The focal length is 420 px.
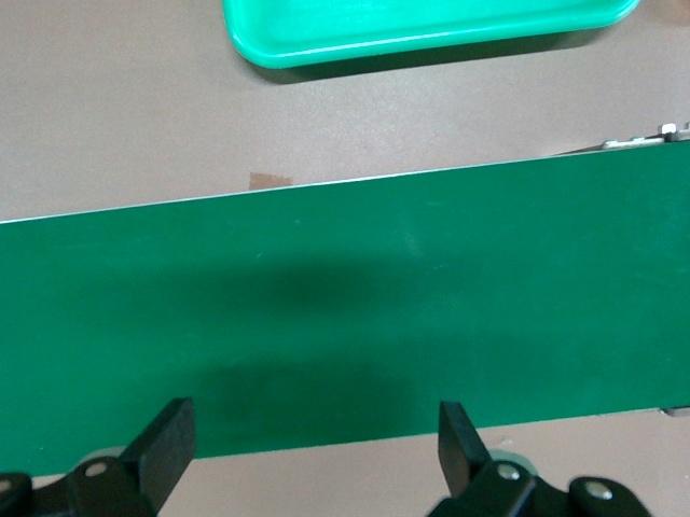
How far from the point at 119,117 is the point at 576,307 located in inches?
12.29

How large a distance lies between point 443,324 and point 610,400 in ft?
0.35

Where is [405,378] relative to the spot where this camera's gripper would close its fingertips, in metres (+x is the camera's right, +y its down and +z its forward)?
(0.043, 0.007, 0.071)

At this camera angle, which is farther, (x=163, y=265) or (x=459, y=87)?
(x=459, y=87)

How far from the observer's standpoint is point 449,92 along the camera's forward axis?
0.28 metres

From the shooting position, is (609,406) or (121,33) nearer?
(609,406)

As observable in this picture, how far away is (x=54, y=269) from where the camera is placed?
0.741 feet

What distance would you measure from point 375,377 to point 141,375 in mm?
132

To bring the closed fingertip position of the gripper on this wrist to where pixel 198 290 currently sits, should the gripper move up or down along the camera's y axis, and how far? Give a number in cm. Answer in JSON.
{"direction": "up", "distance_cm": 4.3}

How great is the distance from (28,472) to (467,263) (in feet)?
0.92

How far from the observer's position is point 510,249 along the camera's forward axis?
0.736 ft

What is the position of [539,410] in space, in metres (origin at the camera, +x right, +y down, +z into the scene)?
(0.109, 0.086, 0.236)

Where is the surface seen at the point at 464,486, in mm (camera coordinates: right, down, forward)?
(32, 63, 115)

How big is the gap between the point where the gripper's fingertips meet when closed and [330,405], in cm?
7.6

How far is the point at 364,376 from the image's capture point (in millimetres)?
234

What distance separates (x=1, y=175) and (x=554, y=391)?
386 mm

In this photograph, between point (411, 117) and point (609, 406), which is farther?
point (411, 117)

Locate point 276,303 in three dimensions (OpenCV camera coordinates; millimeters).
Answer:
(-39, 23, 228)

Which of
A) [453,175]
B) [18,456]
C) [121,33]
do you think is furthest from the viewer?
[121,33]

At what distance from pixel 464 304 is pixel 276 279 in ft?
0.34

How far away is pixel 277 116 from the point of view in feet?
0.92

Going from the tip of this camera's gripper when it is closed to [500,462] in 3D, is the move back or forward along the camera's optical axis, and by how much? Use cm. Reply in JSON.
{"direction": "back", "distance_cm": 5.5}

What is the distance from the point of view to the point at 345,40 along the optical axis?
259 mm

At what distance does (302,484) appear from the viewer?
12.79 inches

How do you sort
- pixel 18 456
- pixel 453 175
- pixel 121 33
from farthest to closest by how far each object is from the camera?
pixel 121 33 > pixel 18 456 > pixel 453 175

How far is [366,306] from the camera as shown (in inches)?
9.00

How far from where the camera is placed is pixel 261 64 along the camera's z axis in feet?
0.83
